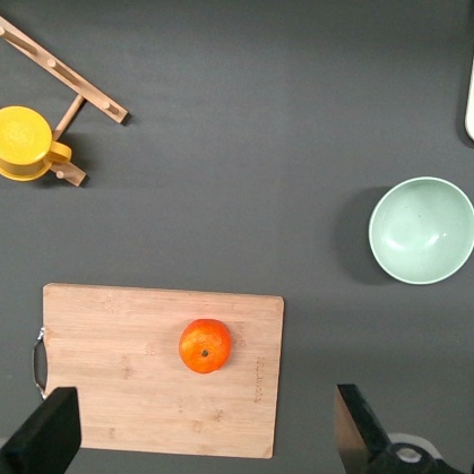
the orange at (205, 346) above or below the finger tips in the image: above
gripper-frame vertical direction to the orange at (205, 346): down
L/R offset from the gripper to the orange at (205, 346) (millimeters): left 30
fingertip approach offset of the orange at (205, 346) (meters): 0.382
